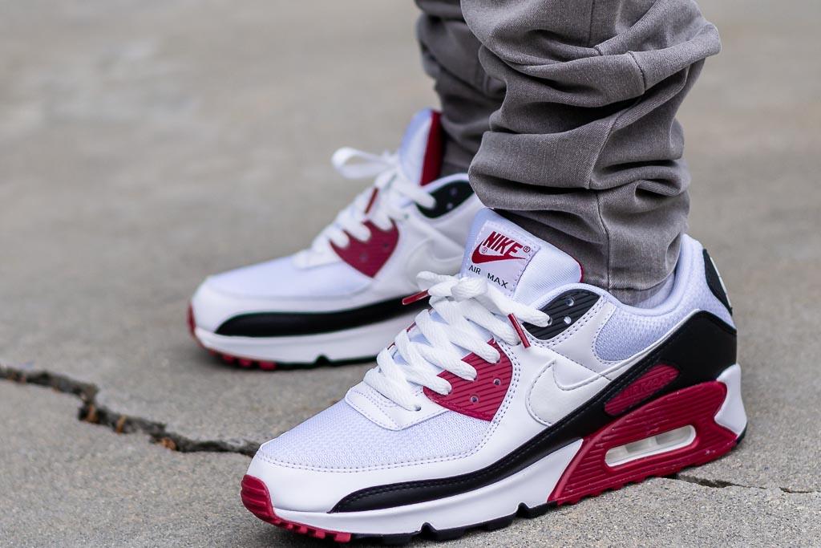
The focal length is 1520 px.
- How wide do my fingers need to spread to hold the nike logo tag at pixel column 501, row 255 (cm)?
- 3.3 cm
- Compare the depth of the white shoelace at pixel column 450, row 338 and the shoe outsole at pixel column 266, row 363. Which is farther?
- the shoe outsole
- Depth estimate for the white midsole at pixel column 486, row 495, please. In cm, please.
- 76.1 cm
- What's the depth of the nike logo tag at pixel column 501, row 255 in this frame (cm)?
- 78.7 cm
